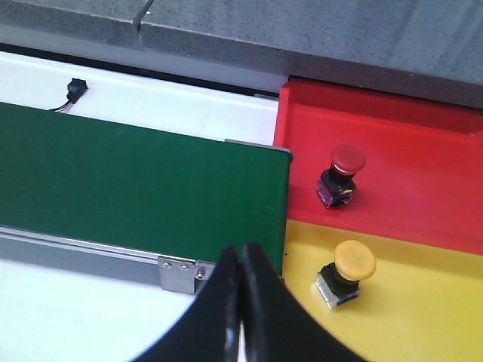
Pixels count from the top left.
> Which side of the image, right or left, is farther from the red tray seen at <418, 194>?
left
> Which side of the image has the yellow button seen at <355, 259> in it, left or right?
right
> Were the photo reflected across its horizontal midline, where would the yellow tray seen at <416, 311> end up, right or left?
right
